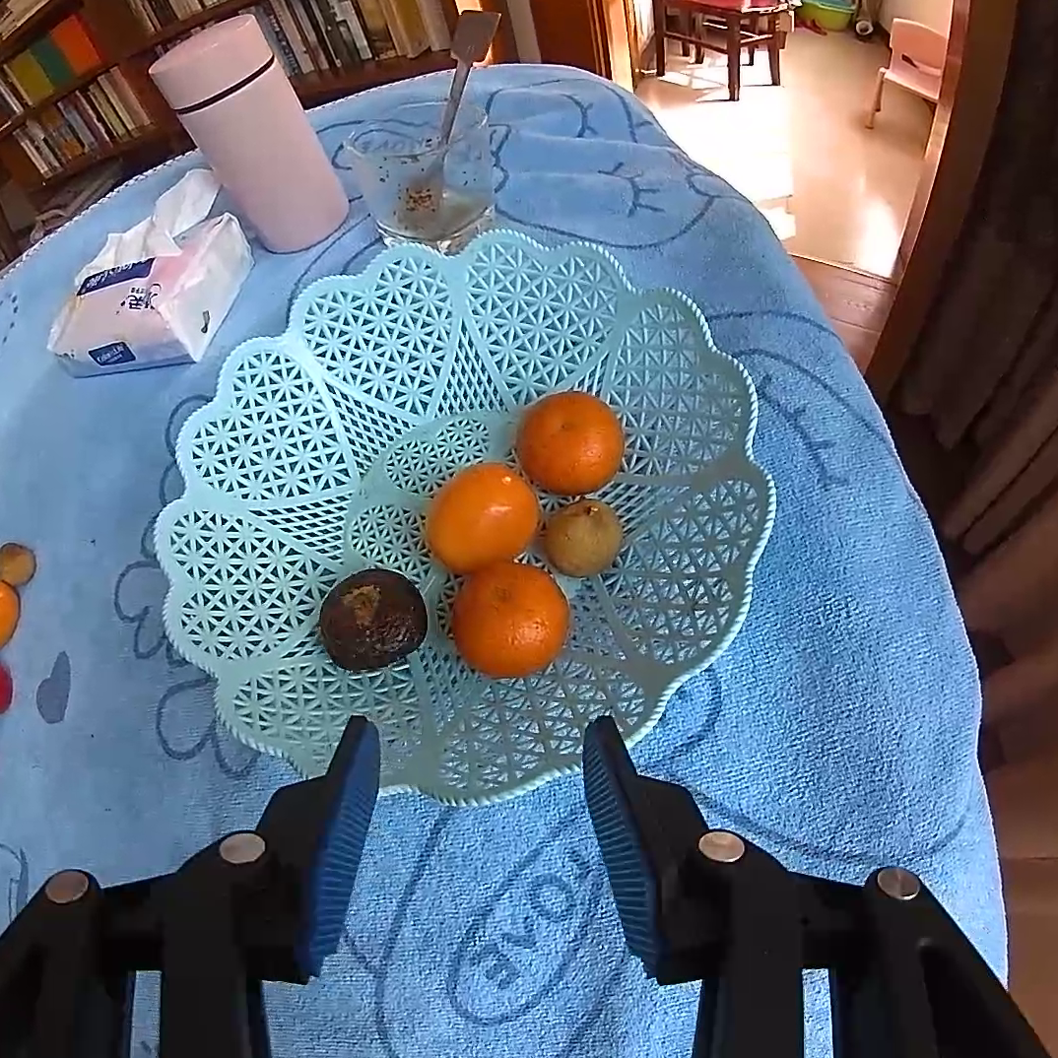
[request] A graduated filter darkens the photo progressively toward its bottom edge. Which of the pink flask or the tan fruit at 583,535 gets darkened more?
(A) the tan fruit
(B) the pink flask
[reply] (A) the tan fruit
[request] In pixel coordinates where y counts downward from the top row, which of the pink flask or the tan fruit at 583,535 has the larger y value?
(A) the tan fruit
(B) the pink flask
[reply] (A) the tan fruit
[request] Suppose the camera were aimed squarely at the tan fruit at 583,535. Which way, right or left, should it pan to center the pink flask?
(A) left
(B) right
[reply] (A) left
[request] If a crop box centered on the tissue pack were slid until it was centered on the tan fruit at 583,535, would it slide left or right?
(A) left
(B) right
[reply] (B) right
